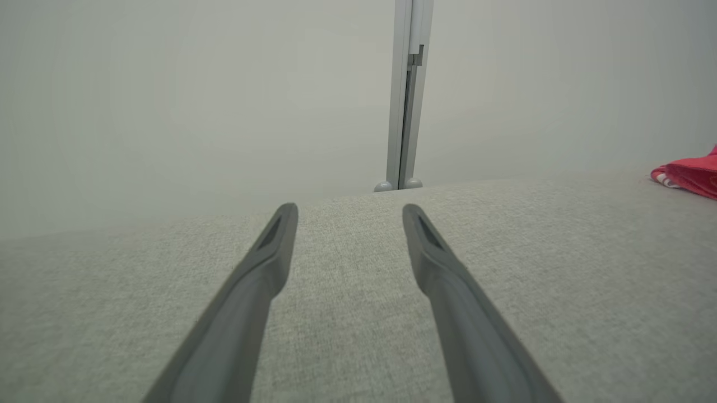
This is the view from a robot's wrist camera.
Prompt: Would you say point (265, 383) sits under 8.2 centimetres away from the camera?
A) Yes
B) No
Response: B

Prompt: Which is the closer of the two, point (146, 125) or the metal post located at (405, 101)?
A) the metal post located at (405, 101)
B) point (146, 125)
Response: B

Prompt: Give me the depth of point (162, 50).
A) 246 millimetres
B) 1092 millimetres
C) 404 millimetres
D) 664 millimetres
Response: C

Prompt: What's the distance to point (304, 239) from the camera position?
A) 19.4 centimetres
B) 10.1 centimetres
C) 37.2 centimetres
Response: A

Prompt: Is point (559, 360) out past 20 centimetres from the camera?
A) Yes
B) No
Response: B

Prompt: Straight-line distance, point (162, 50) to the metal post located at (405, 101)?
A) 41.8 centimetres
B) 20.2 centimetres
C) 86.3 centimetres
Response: A

